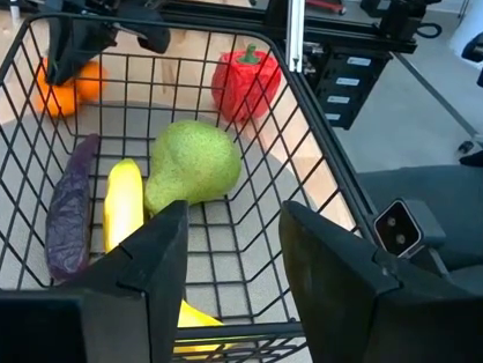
> From the wrist camera view, how far is the pear seen at (194, 164) from the fingertips, in cm?
~20.6 centimeters
